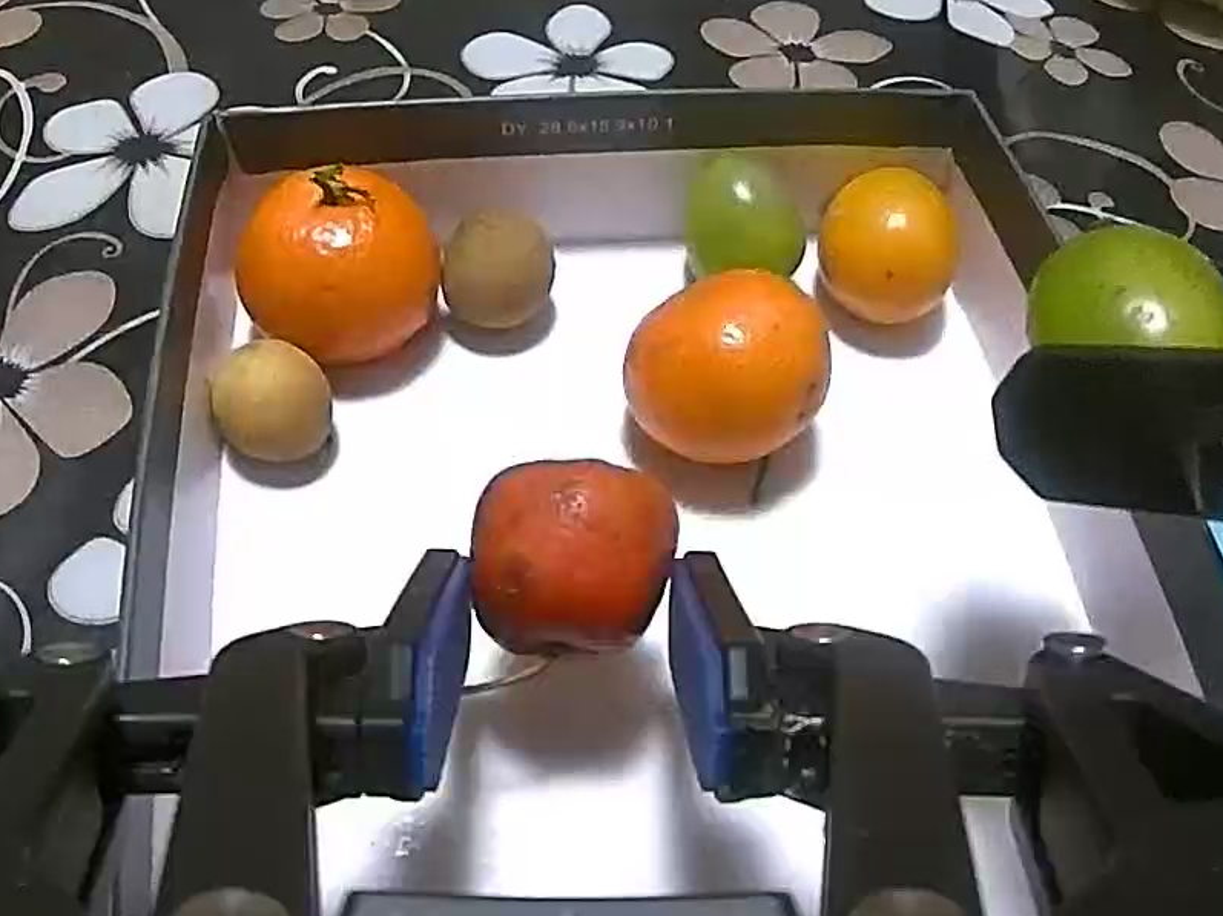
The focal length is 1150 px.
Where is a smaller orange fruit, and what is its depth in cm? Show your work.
Location: (884, 244)
Endpoints: (887, 166), (887, 329)
Size in the image = 329 − 166 = 163 px
Real size ≈ 3.6 cm
Depth = focal length × real size ÷ size in the image = 1150 × 3.6 ÷ 163 = 25.4 cm
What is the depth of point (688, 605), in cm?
13.3
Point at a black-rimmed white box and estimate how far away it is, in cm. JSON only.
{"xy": [576, 118], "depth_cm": 24.8}
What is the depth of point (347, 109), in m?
0.240
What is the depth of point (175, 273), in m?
0.203
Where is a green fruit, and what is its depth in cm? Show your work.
Location: (741, 209)
Endpoints: (684, 216), (801, 212)
Size in the image = √((801 − 684)² + (216 − 212)²) = 117 px
Real size ≈ 2.6 cm
Depth = focal length × real size ÷ size in the image = 1150 × 2.6 ÷ 117 = 25.6 cm
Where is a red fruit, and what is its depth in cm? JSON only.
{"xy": [571, 554], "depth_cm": 14.9}
